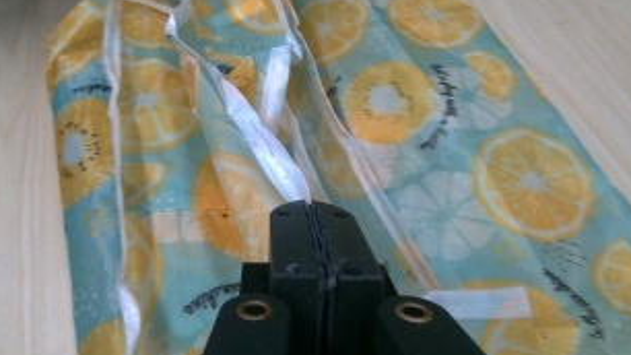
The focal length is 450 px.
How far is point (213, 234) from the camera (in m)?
0.137
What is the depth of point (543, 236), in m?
0.190
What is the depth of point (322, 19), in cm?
26.2
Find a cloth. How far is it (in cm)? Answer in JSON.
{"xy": [308, 77], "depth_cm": 23.2}
